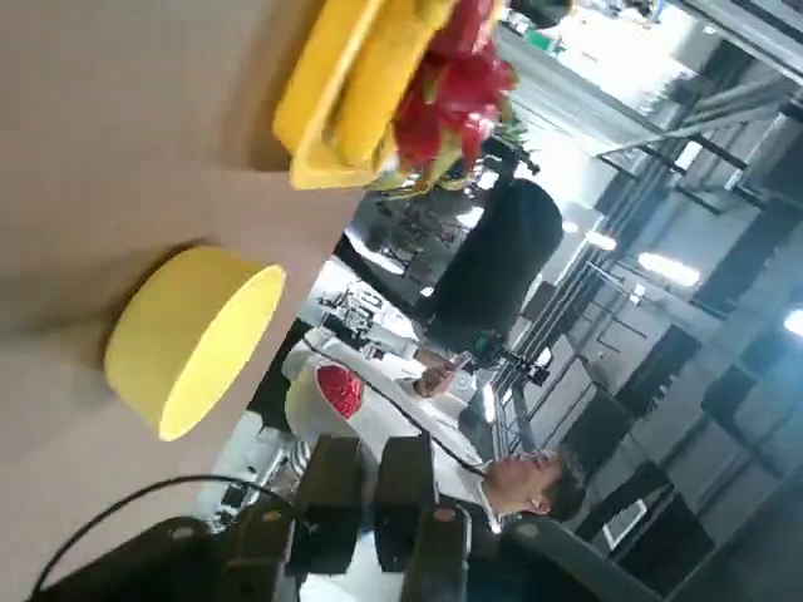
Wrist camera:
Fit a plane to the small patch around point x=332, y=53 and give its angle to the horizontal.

about 59°

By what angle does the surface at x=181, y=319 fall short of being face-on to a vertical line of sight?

about 74°

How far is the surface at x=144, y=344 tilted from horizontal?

about 76°

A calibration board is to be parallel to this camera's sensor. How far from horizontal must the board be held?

about 89°

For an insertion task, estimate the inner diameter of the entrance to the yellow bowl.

about 0.111m

